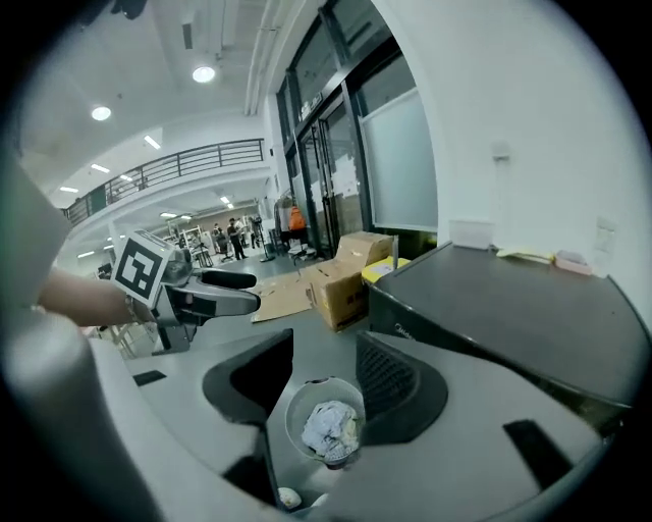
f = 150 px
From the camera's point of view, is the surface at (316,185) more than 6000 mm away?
No
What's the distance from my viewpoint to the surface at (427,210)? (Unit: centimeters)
The camera is 113.4 cm from the surface at (427,210).
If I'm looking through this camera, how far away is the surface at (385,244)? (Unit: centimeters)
It's about 127.7 cm away.
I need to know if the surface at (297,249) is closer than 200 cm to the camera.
No
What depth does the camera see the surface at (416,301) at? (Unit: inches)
Maybe 8.7 in.
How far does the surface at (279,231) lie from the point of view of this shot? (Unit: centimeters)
Close to 358.9 cm.
